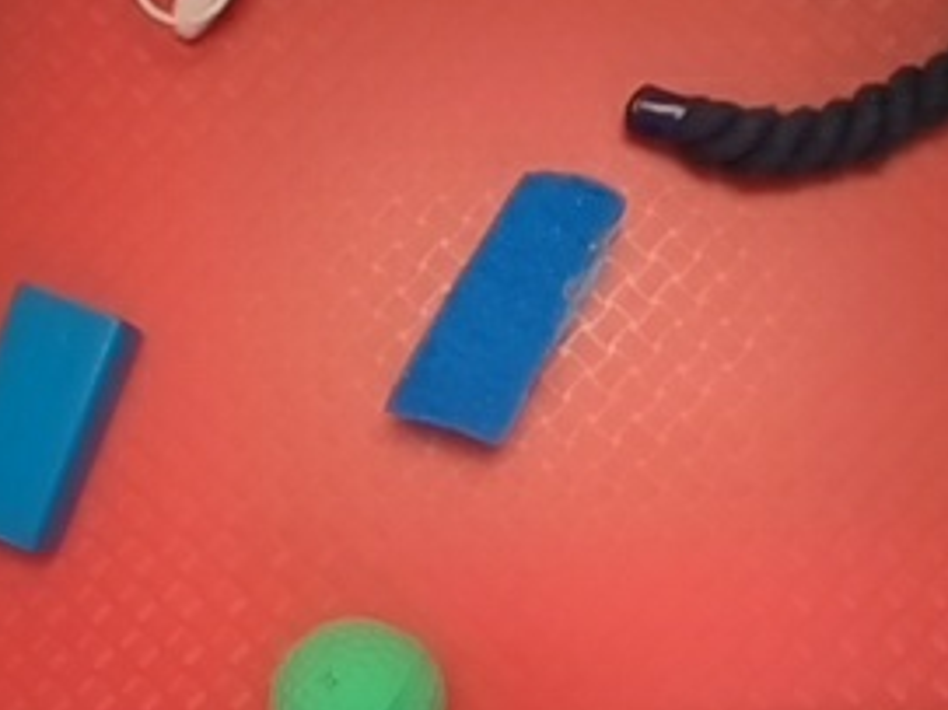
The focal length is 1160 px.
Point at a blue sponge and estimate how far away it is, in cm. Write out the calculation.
Location: (501, 323)
Endpoints: (442, 429), (579, 181)
Apparent size = sqrt((579 - 442)^2 + (429 - 181)^2) = 283 px
Actual size ≈ 7.0 cm
Distance = focal length * actual size / apparent size = 1160 * 7.0 / 283 = 28.7 cm
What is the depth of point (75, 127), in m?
0.303
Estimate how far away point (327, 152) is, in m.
0.304
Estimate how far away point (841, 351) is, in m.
0.303
